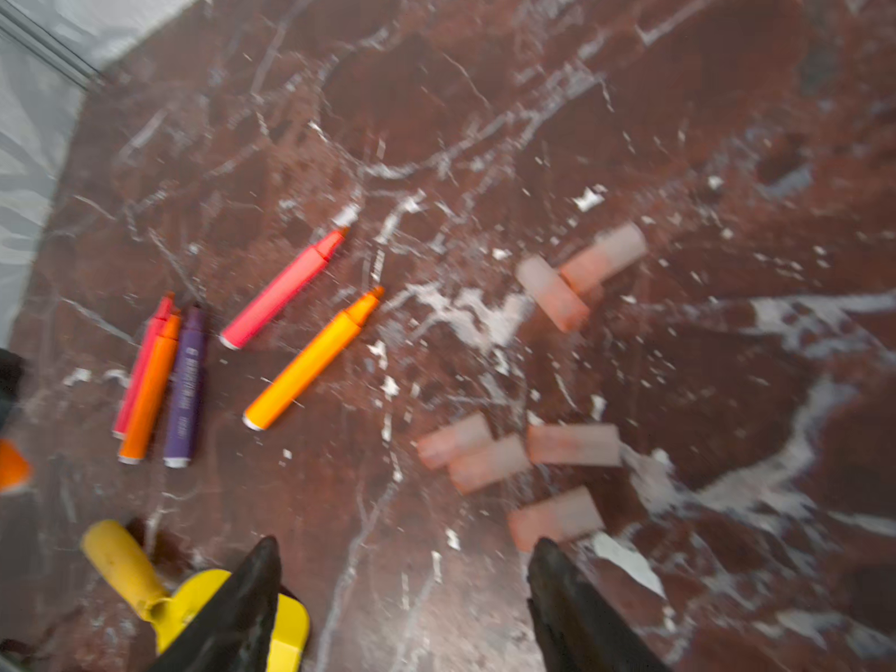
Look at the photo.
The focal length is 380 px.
If the robot pushed the red-pink pen at [311, 262] sideways toward the pale pink cap at [565, 516], would it push to the right or left, as seen by the camera? Answer in JSON. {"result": "right"}
To keep a tool well away from the pale pink cap at [565, 516], on which side of the red-pink pen at [311, 262] should it wait, right or left in the image? Answer in JSON. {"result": "left"}
Suppose you stand behind the camera facing the same way. Which shoulder, right or left, is the orange pen at [158, 369] closer to? Answer in JSON. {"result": "left"}
Taking image rows numbered from the bottom, is the row of the purple pen at [192, 339] minus the row of the pale pink cap at [565, 516] negative or positive? Answer in JSON. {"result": "positive"}
If the robot grabbed at the view's centre and missed the orange pen at [158, 369], on which side of the orange pen at [158, 369] did that attempt land, left or right? Answer in JSON. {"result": "right"}
